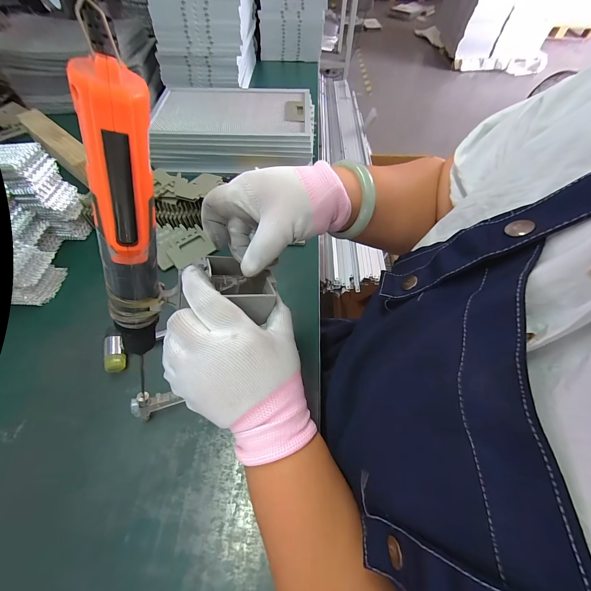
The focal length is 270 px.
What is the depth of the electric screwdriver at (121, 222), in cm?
18.8
